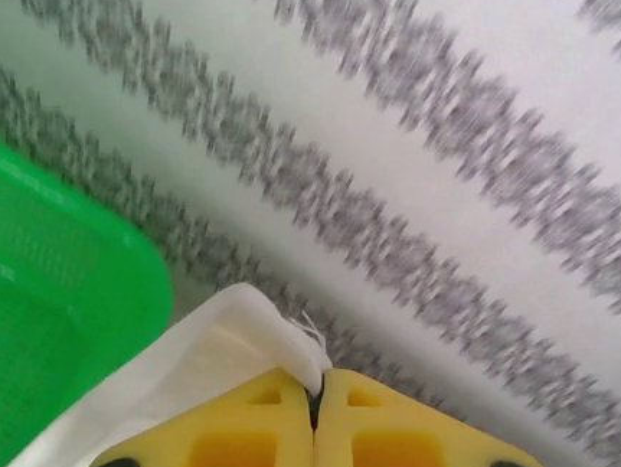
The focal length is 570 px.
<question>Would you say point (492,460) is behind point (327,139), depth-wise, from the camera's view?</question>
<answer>no</answer>
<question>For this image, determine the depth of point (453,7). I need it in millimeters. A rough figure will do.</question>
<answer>355 mm</answer>
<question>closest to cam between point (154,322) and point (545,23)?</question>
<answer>point (545,23)</answer>
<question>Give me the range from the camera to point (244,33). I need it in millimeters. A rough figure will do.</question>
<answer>398 mm</answer>
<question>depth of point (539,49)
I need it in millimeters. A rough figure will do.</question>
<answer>359 mm</answer>
